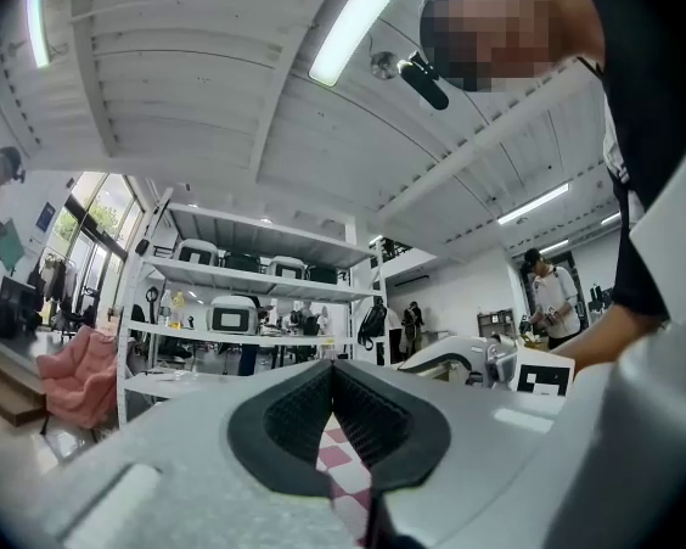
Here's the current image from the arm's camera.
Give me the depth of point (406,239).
3.654 m
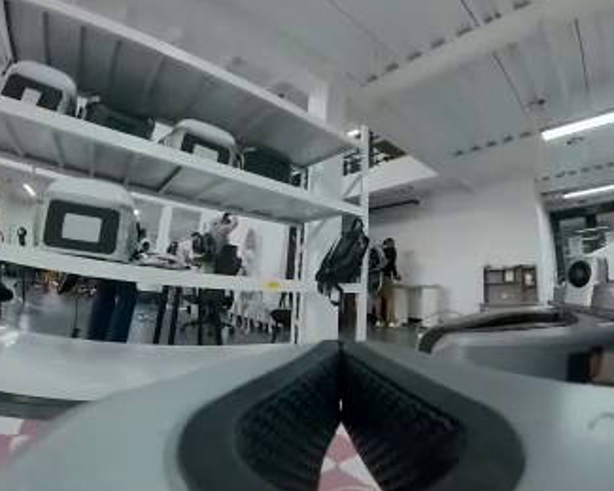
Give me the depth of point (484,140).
3.476 m
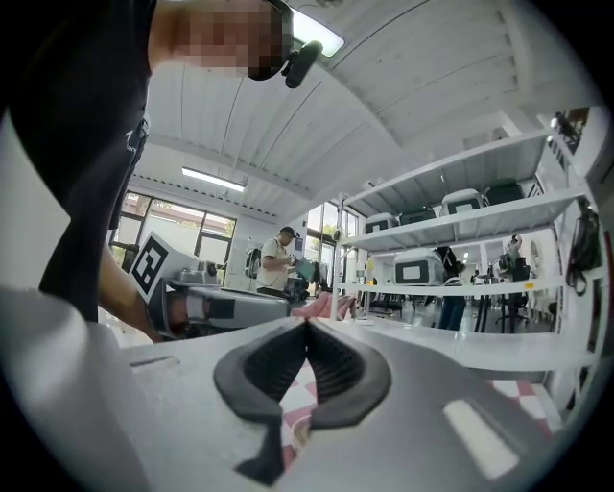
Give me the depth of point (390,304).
2.099 m
